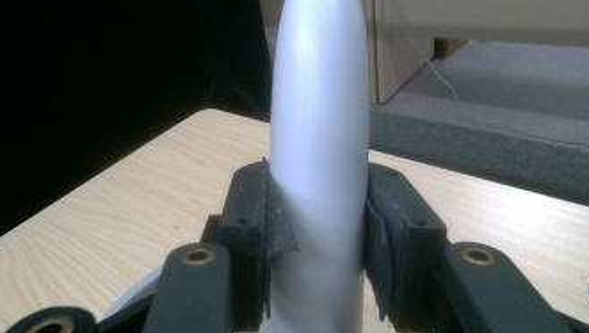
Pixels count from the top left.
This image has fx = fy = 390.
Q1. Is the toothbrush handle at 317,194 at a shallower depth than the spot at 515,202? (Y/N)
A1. Y.

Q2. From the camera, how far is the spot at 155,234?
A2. About 399 mm.

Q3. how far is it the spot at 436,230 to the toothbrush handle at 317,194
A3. About 26 mm.

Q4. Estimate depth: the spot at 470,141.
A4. About 1515 mm.

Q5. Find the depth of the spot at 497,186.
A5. About 381 mm.

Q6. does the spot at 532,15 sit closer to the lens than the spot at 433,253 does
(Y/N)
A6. N.

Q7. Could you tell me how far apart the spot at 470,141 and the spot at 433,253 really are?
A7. About 1586 mm.

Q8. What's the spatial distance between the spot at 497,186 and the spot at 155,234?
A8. About 346 mm.

